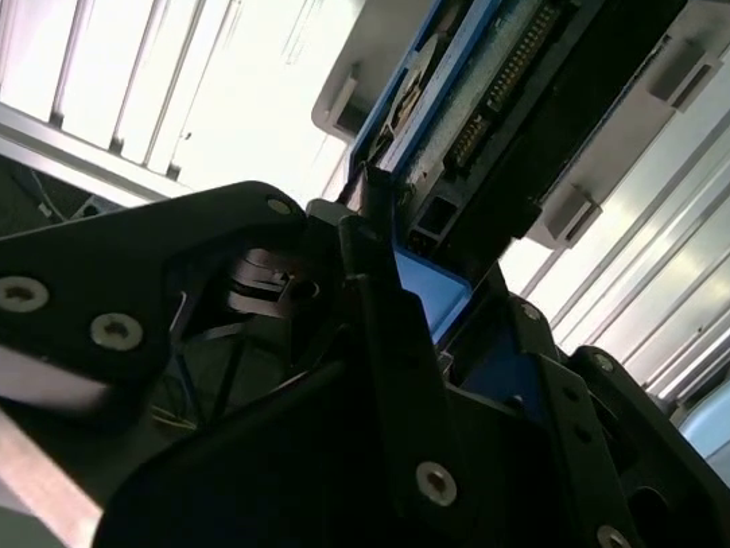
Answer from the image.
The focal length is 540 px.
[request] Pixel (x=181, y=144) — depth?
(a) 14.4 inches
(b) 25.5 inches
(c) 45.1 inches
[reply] a
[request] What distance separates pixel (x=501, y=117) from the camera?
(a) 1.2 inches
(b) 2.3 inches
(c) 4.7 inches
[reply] c
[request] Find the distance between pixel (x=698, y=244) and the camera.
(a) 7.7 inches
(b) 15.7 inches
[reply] b
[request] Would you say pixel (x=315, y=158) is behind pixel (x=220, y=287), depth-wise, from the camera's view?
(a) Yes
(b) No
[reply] a
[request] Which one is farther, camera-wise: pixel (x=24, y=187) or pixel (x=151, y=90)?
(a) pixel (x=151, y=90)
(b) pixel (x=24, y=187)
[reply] b
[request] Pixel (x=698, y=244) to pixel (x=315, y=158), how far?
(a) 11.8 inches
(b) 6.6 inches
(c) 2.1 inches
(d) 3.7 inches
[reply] a
